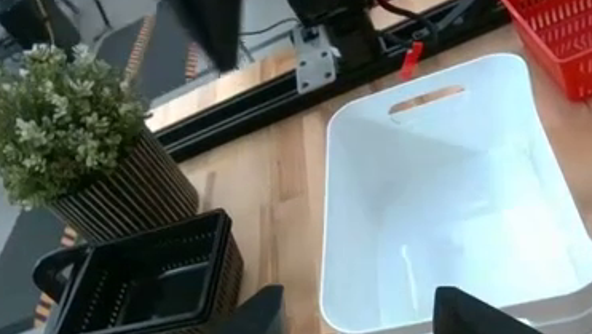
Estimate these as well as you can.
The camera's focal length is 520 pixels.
[request] What is the distance between the camera and the spot at pixel (208, 101), in millimetres?
[reply] 773 mm
[request] Compared with the spot at pixel (380, 256), is the spot at pixel (166, 74) closer to the camera? True or false?
[reply] false
[request] From the camera's viewpoint, is the spot at pixel (449, 47) closer in than the spot at pixel (399, 229)? True or false?
[reply] false
[request] Would you say the spot at pixel (249, 119) sits under 300 mm away from the camera? True or false?
[reply] false
[request] So how far is the spot at pixel (449, 47) from the spot at pixel (249, 119), in millimetres?
[reply] 254 mm
[request] Please compute the straight-line distance between the spot at pixel (300, 115) and the spot at pixel (166, 74). I need it in millimetres.
[reply] 2562 mm
[request] What depth does the camera see the spot at pixel (300, 115) at, in millimetres?
[reply] 646 mm
